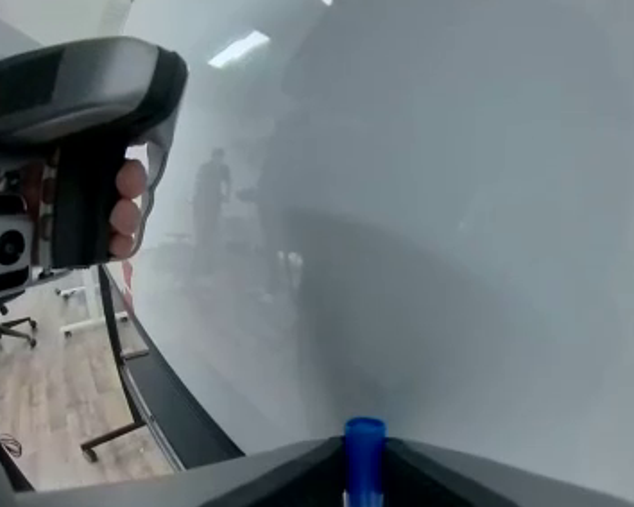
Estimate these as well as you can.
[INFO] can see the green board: N
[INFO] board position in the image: (504,172)
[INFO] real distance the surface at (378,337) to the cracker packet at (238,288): cracker packet not visible
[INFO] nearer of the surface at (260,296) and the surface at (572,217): the surface at (572,217)
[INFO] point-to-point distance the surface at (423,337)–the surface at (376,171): 0.07 m
